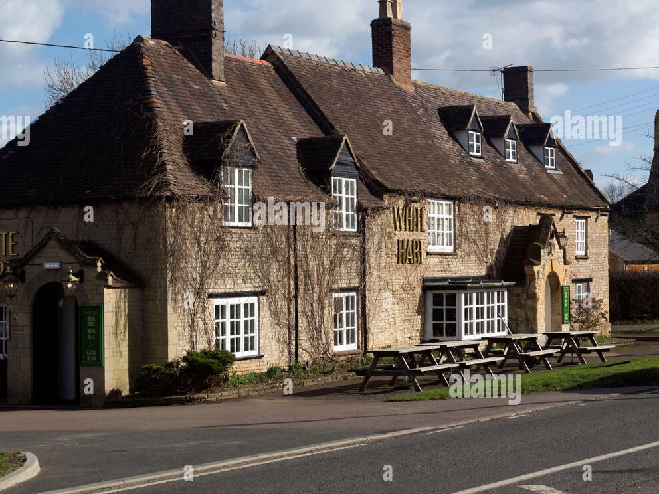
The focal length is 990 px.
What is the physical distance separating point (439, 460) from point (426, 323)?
16.3 metres

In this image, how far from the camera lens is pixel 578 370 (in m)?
22.7

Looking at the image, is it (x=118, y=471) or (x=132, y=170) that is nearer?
(x=118, y=471)

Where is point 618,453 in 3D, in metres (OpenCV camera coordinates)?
(3.55, 2.54, 12.29)

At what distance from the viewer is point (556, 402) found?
1822 centimetres

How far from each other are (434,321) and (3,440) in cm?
1590

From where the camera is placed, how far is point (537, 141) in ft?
124

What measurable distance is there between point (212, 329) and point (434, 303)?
348 inches

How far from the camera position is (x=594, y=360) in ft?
90.1

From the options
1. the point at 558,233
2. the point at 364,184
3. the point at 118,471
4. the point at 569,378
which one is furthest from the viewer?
the point at 558,233

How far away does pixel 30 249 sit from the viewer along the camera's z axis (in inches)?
845

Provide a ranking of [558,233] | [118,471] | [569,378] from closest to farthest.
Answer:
[118,471]
[569,378]
[558,233]

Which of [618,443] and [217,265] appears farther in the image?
[217,265]

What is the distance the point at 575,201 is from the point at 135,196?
20.5m

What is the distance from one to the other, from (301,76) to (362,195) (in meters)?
5.31

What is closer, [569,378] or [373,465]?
[373,465]

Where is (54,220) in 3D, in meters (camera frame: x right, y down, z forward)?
(-6.20, -0.59, 22.04)

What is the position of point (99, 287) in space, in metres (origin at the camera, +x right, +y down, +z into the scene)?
(-4.69, 0.84, 20.01)

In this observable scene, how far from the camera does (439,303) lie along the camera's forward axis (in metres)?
28.5

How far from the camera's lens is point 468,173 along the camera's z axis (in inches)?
1243

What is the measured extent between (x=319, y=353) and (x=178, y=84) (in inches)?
295

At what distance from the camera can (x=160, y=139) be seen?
21.4 metres

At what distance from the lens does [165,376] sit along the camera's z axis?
20318mm
